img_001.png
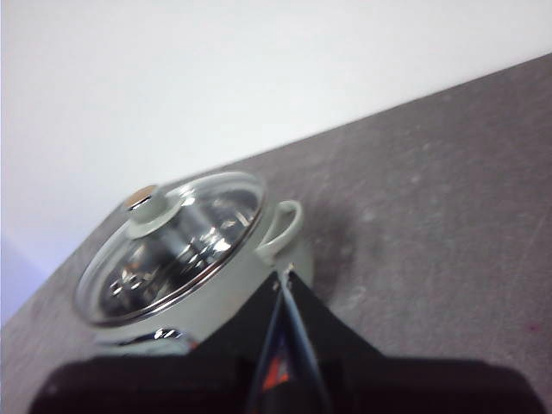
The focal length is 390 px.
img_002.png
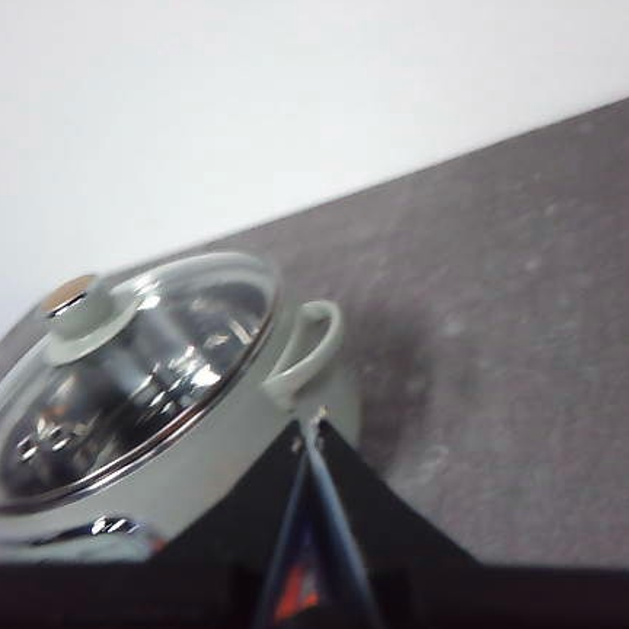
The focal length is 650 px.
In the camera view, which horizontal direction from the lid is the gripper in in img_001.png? Right
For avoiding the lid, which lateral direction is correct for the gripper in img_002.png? Right
